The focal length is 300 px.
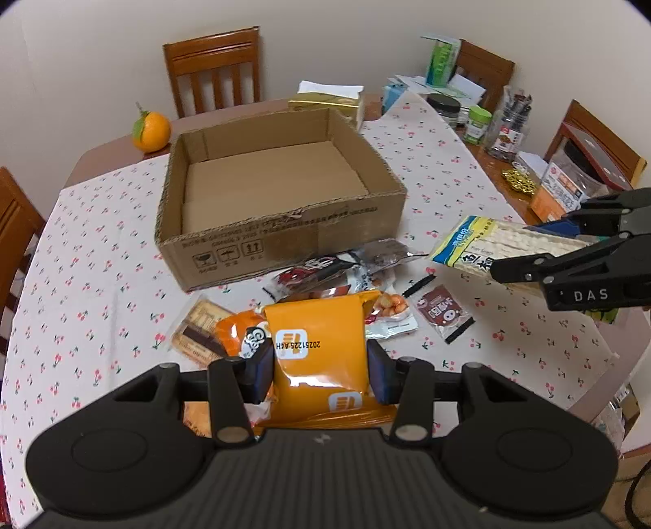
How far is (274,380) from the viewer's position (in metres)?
0.133

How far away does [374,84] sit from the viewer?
126.9cm

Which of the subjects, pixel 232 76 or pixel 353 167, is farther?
pixel 232 76

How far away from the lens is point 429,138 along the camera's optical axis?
0.505 m

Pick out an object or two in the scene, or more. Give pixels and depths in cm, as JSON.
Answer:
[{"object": "orange snack packet", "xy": [322, 346], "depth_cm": 13.9}, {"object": "open cardboard box", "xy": [277, 183], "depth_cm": 40.1}]

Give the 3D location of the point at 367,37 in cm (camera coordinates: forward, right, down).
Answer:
(106.1, 20.7, -107.2)

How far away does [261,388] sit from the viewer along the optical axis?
105 mm

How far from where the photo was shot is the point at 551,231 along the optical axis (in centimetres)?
18.8

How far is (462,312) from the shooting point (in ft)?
0.975

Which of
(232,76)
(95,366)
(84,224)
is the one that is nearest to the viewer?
(95,366)

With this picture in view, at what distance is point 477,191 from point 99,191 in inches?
25.47

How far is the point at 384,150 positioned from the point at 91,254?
1.624 feet

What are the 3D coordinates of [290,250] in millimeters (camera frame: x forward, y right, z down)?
(304, -32, -23)

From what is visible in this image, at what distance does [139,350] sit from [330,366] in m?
0.229

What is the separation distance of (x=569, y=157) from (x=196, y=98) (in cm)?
124.2

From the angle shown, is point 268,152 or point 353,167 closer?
point 353,167

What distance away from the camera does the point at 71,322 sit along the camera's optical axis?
27.0cm

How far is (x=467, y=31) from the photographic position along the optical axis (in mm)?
1026
